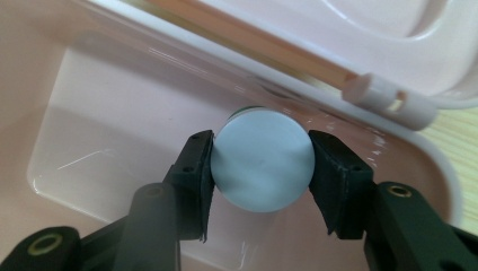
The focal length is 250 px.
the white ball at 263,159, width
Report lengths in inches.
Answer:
1.5 in.
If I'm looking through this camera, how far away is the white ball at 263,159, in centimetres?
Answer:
9.2 cm.
